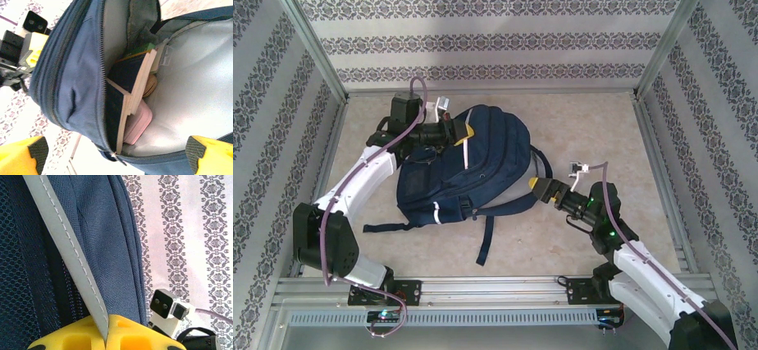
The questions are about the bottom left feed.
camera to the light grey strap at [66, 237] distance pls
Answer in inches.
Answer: About 2.4 inches.
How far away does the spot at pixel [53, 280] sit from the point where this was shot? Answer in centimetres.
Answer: About 8.7 centimetres.
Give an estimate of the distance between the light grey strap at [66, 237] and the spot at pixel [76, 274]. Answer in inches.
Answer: About 0.5 inches.
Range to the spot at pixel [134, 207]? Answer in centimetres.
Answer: About 75.1 centimetres.
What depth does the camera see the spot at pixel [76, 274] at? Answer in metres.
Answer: About 0.064 metres.
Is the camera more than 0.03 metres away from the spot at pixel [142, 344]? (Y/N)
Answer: Y.
